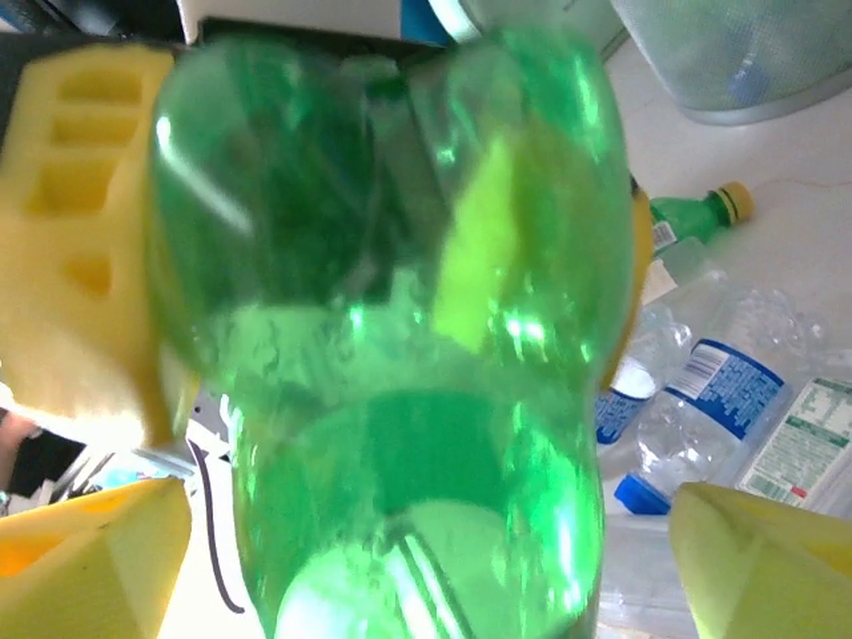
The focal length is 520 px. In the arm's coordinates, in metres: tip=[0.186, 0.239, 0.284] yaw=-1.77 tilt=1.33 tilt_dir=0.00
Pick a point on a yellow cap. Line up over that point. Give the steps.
Yellow cap: pixel (736, 201)
Going straight down, the gripper lands at: (430, 506)
Gap right in the picture ~ 0.102 m
Gap up in the picture ~ 0.303 m
Picture right, in the arm's axes = (cos(yaw), sin(yaw)) = (cos(-1.77), sin(-1.77)) = (-0.198, -0.980)
Picture up, in the arm's axes = (-sin(yaw), cos(yaw)) = (0.980, -0.198)
Move = gap right * picture right + gap up * picture up = 0.102 * (-0.198, -0.980) + 0.303 * (0.980, -0.198) = (0.277, -0.160) m
New position = tip + move = (0.186, 0.239) + (0.277, -0.160) = (0.463, 0.079) m
Distance to move = sqrt(0.277**2 + (-0.160)**2) = 0.320 m
Lined up to begin with (within 0.02 m)? 0.320 >= 0.02, so no
